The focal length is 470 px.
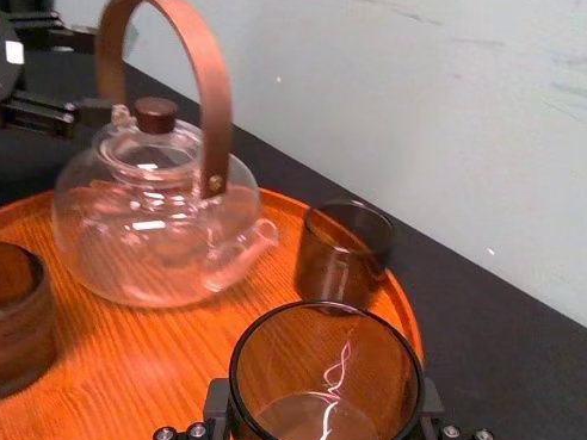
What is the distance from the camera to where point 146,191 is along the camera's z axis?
0.289 metres

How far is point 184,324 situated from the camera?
31.3cm

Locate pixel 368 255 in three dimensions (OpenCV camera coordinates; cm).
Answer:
(5.0, 2.4, 31.4)

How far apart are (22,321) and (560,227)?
0.392 m

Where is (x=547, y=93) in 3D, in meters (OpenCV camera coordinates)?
(0.197, -0.098, 0.366)

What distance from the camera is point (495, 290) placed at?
40.3 cm

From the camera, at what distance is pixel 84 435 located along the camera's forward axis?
0.779 feet

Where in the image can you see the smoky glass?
[326, 377]

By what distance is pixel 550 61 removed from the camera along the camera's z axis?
35.7 cm

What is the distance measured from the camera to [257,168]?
0.536 metres

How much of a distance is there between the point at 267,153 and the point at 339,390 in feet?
1.341

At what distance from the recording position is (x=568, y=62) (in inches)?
13.76

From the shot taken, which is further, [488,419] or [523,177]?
[523,177]

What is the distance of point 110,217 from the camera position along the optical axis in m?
0.288

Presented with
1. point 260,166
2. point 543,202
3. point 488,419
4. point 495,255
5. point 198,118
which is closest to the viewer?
point 488,419

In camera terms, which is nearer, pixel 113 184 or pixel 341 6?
pixel 113 184

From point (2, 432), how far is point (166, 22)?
1.975 feet

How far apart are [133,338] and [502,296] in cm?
30.0
